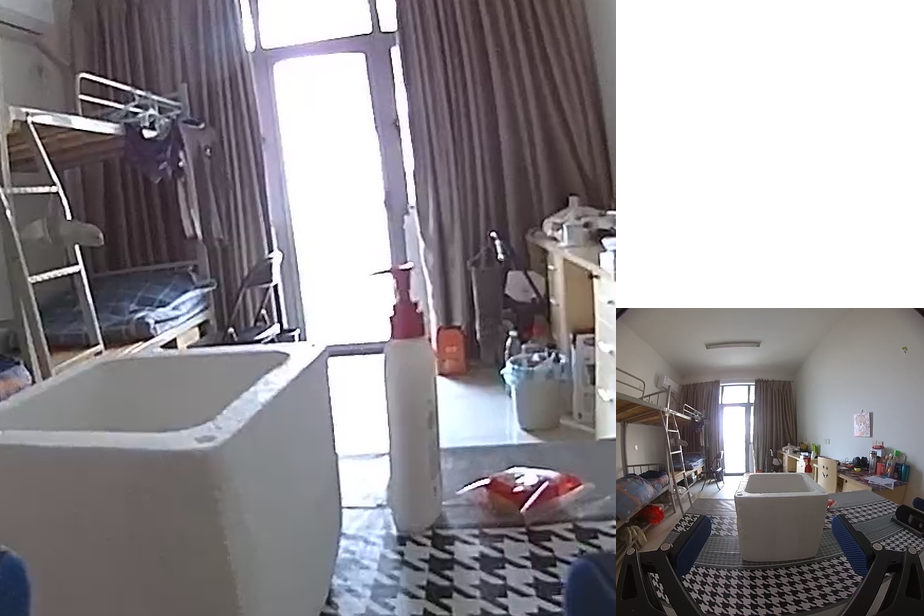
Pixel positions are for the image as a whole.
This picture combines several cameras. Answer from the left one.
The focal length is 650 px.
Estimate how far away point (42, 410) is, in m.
0.372
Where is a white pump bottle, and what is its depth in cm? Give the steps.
Pixel: (415, 430)
Endpoints: (408, 267), (416, 532)
Size in pixels = √((416 − 408)² + (532 − 267)²) = 265 px
Physical size ≈ 20.0 cm
Distance = focal length × physical size / size in pixels = 650 × 20.0 / 265 = 49.1 cm
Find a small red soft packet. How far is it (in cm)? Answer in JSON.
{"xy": [528, 494], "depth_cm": 46.9}
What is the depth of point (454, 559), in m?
0.434
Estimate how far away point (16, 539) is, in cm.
29.6
